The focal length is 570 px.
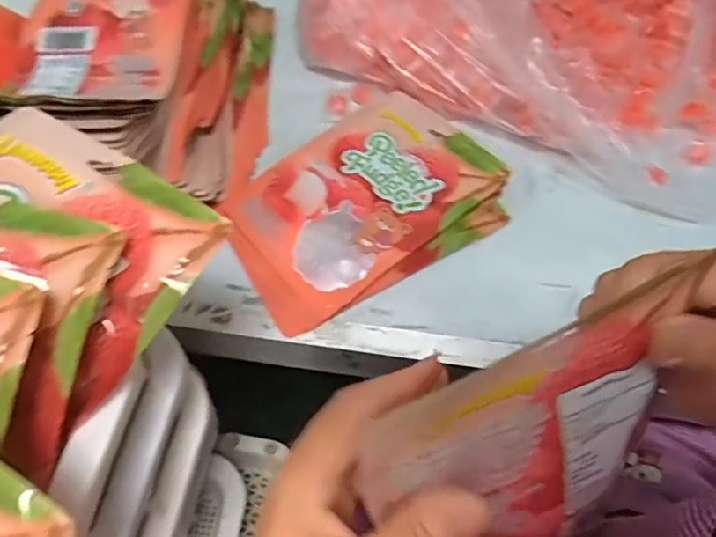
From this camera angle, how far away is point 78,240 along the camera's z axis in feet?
0.92

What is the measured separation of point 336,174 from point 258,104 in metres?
0.14

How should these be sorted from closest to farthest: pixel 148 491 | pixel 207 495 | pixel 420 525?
1. pixel 420 525
2. pixel 148 491
3. pixel 207 495

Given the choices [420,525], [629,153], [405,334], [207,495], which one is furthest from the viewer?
[207,495]

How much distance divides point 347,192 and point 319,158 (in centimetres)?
5.2

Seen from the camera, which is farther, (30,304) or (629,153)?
(629,153)

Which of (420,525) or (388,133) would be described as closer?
(420,525)

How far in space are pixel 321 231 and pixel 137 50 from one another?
9.26 inches

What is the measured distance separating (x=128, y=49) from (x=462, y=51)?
314 mm

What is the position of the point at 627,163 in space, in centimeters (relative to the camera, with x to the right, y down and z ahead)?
(25.1, -9.8, 52.9)

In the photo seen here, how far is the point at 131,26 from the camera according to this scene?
52.2cm

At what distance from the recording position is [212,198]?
51.6 centimetres

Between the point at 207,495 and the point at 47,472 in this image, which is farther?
the point at 207,495

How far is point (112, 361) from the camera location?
0.29m

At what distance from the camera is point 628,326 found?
0.706 ft

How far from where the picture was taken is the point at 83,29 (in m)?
0.53

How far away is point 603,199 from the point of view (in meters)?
0.55

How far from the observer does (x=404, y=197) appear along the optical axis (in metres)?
0.52

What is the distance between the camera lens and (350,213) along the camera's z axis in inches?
19.98

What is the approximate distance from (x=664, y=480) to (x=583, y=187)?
0.27 m

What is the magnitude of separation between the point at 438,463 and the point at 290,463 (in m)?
0.06

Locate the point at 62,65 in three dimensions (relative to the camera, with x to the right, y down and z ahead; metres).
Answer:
(-0.269, -0.185, 0.518)

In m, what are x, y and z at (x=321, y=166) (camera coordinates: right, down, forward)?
(-0.035, -0.096, 0.537)
